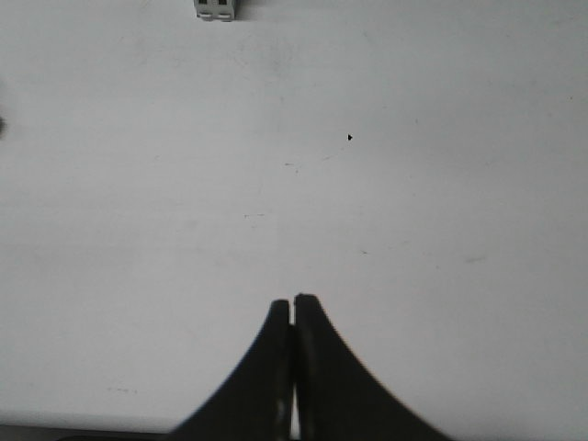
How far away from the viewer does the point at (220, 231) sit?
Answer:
Around 0.350 m.
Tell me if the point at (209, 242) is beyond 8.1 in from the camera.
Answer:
yes
